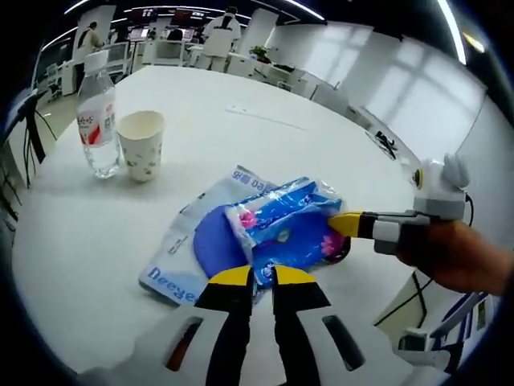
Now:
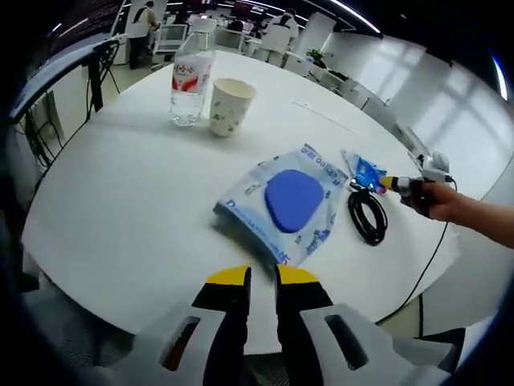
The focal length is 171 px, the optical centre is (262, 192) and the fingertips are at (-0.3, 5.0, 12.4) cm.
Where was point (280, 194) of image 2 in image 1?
[211, 242]
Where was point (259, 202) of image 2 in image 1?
[188, 258]
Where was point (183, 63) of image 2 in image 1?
[81, 114]
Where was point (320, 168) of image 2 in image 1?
[257, 192]
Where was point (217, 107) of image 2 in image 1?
[126, 153]
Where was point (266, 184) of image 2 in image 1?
[193, 233]
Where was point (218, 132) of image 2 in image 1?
[138, 177]
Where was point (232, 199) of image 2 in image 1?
[156, 266]
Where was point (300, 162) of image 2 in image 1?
[232, 191]
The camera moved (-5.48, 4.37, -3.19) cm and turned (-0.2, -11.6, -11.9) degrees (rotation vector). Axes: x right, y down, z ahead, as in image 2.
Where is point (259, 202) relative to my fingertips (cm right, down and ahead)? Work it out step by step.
In image 1: (188, 258)
Lens distortion: too large to triangulate
Estimated depth ≈ 20.5 cm
Right of the camera = (x - centre x) * depth / focal length = (259 - 262) * 20.5 / 171 = -0.4 cm
Down from the camera = (y - centre y) * depth / focal length = (202 - 192) * 20.5 / 171 = 1.2 cm
Offset = (right, down, depth) - fingertips = (-0.4, 1.2, 20.5) - (-0.3, 5.0, 12.4) = (-0.1, -3.8, 8.1) cm
Between the fingers? no
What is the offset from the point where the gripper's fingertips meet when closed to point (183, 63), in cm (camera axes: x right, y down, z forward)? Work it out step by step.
In image 1: (81, 114)
Lens distortion: too large to triangulate
Estimated depth ≈ 15.8 cm
Right of the camera ≈ -10.4 cm
Down from the camera ≈ -17.0 cm
Offset = (right, down, depth) - fingertips = (-10.4, -17.0, 15.8) - (-0.3, 5.0, 12.4) = (-10.1, -22.0, 3.4) cm
Between the fingers? no
